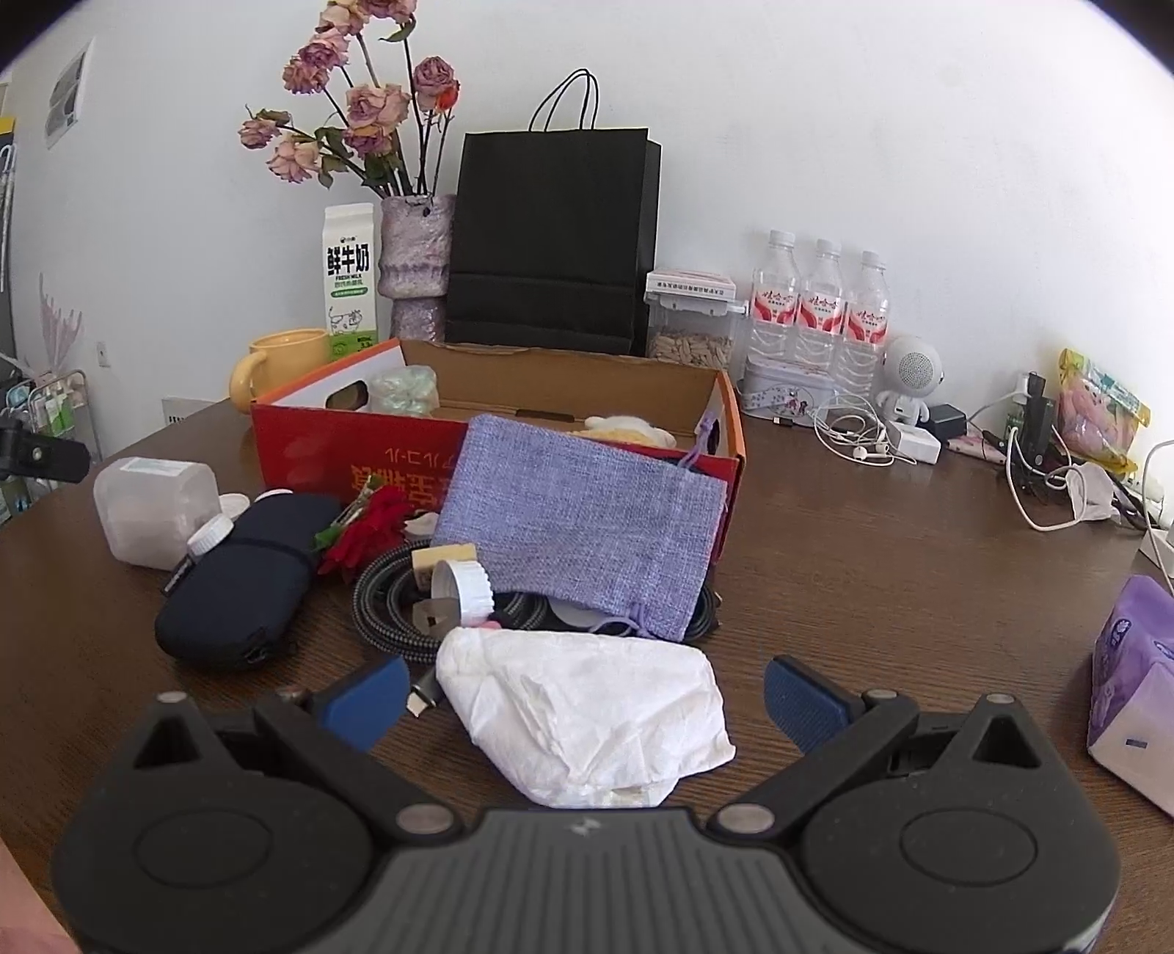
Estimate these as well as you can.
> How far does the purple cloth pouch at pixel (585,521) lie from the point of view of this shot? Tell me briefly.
The camera is separated from the purple cloth pouch at pixel (585,521) by 11.1 in.
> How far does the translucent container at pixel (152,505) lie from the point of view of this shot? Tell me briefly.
The camera is separated from the translucent container at pixel (152,505) by 9.5 in.
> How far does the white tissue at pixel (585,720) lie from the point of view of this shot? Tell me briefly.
The camera is separated from the white tissue at pixel (585,720) by 7.0 in.
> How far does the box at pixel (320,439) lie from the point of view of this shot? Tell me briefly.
The camera is separated from the box at pixel (320,439) by 12.8 in.
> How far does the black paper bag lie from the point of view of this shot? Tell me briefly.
The camera is separated from the black paper bag by 23.1 in.
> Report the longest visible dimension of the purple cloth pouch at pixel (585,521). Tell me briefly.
Measured along its longest side, the purple cloth pouch at pixel (585,521) is about 5.5 in.
